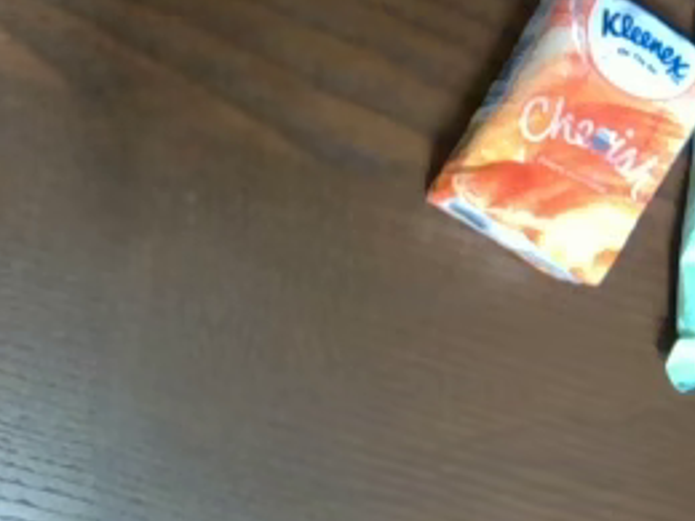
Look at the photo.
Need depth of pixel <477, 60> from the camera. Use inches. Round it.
Looks like 11in.
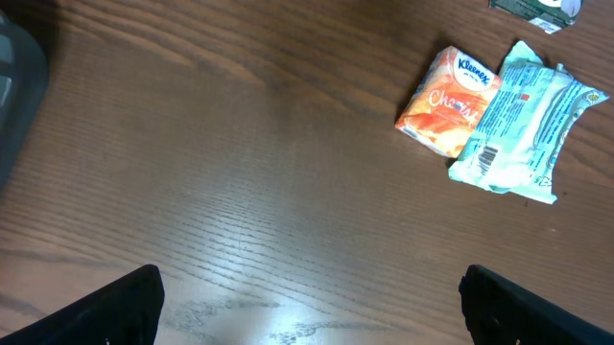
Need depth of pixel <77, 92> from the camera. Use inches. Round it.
Looks like 10in.
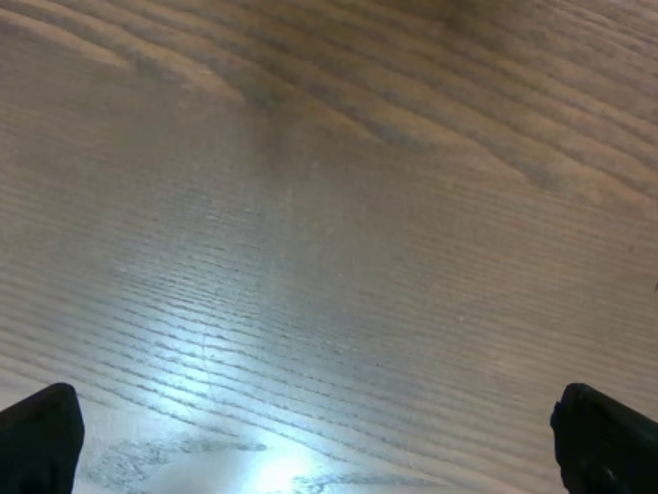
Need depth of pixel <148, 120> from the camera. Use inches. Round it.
Looks like 10in.
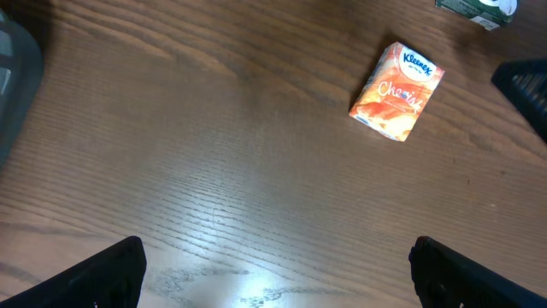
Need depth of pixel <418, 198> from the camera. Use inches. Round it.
Looks like 11in.
